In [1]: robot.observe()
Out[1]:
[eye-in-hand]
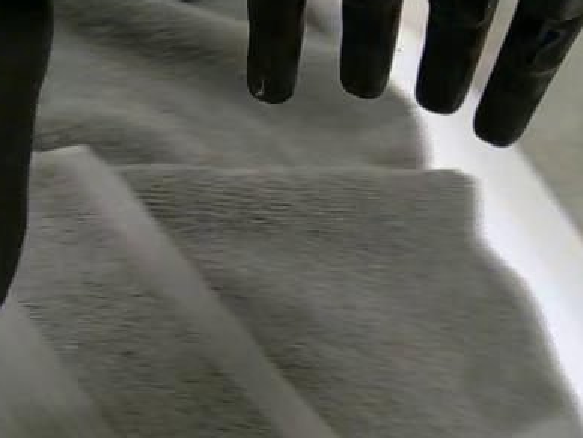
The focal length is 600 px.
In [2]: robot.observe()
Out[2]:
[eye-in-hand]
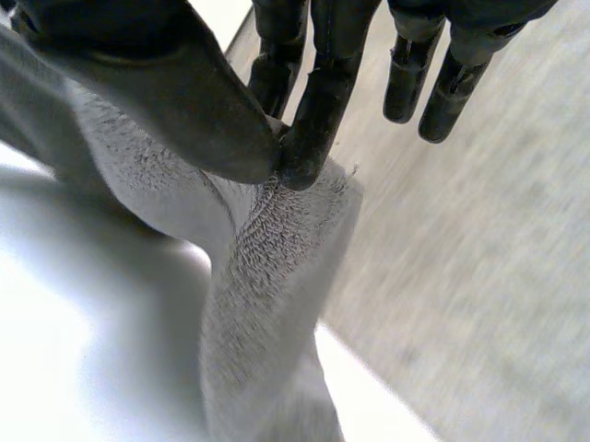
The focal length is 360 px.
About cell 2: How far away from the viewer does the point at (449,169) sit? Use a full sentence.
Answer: Along the camera's viewing axis, the point at (449,169) is 24.1 inches out.
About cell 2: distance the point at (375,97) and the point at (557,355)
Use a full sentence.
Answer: The actual distance between the point at (375,97) and the point at (557,355) is close to 20.4 inches.
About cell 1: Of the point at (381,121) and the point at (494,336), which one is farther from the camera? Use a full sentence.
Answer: Measured from the camera, the farther of the point at (494,336) and the point at (381,121) is the point at (381,121).
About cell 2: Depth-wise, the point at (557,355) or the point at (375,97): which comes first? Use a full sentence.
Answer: In the depth comparison of the point at (557,355) and the point at (375,97), the closer one is the point at (557,355).
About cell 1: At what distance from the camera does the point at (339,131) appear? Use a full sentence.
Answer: The z-distance from the camera to the point at (339,131) is 15.3 inches.
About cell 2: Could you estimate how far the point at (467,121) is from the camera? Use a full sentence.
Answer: The camera's distance to the point at (467,121) comes out to 24.0 inches.
